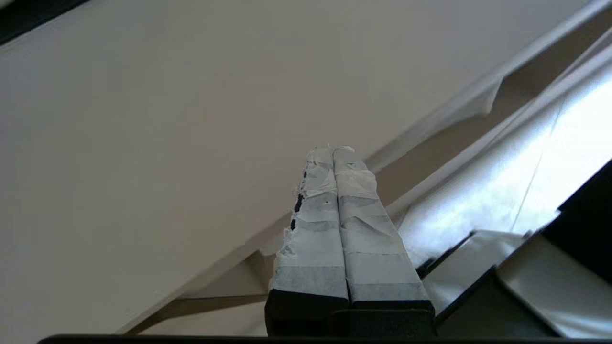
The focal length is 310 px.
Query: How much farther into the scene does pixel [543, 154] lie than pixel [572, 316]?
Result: 87.8 cm.
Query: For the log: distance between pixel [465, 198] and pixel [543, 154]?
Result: 34.0 cm.
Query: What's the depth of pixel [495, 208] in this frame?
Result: 109.3 cm.
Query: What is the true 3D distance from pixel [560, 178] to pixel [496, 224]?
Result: 30.0 cm.
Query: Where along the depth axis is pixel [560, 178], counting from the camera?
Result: 109.9 cm.
